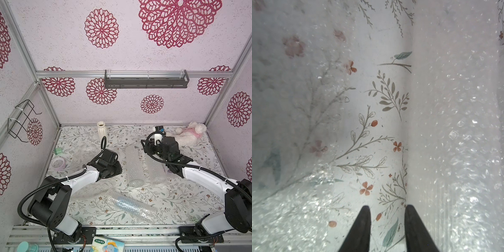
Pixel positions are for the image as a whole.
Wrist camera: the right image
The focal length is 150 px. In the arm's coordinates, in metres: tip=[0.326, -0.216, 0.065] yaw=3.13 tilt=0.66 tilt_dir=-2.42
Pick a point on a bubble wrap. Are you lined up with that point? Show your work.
Bubble wrap: pixel (453, 136)
Spot straight below the gripper: (360, 181)
Offset right in the picture ≈ 0.054 m
Offset up in the picture ≈ 0.045 m
Picture right, in the arm's axes = (cos(yaw), sin(yaw)) = (cos(3.13), sin(3.13)) = (-1.000, 0.012)
Picture up, in the arm's axes = (-sin(yaw), cos(yaw)) = (-0.012, -1.000)
Move = offset right * picture right + offset up * picture up = 0.054 * (-1.000, 0.012) + 0.045 * (-0.012, -1.000) = (-0.055, -0.044) m
New position = tip + move = (0.326, -0.216) + (-0.055, -0.044) = (0.271, -0.260) m
Length of the move = sqrt((-0.055)^2 + (-0.044)^2) = 0.070 m
Lined up (within 0.02 m)? 0.070 >= 0.02, so no
